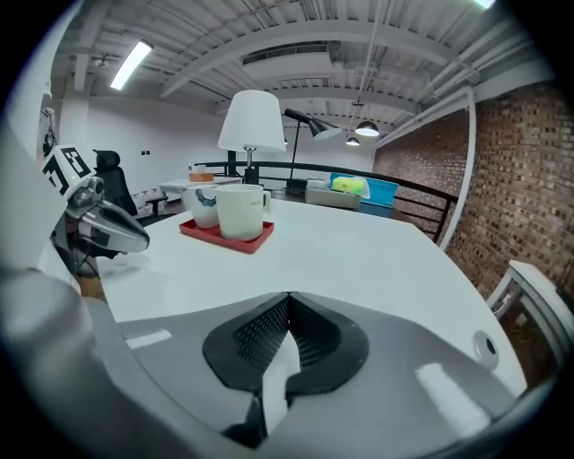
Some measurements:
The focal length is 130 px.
Q1. Camera-to-point at (x=362, y=249) range in centimetres? Round it. Return JSON.
A1. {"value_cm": 26}

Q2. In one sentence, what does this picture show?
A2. It shows a gripper's view of a white table with two mugs on a red tray, in a room with a brick wall and an exposed ceiling.

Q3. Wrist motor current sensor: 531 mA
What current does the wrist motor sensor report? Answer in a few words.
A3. 531 mA

Q4. What's the camera depth reading for the cups at (x=241, y=212) in centimetres? Round it. Return JSON.
A4. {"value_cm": 22}

Q5. What's the range from the camera to the point at (x=378, y=246) in centimetres? Round it. Return JSON.
A5. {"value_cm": 28}

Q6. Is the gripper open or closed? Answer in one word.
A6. Closed

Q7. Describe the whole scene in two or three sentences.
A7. A white table holds a red tray with two light-coloured mugs on it, and a lamp with a white shade stands behind them. A gripper with black fingers is in the foreground, and another robotic device is on the left. The room has a white beamed ceiling, a brick wall on the right and a black office chair on the left.

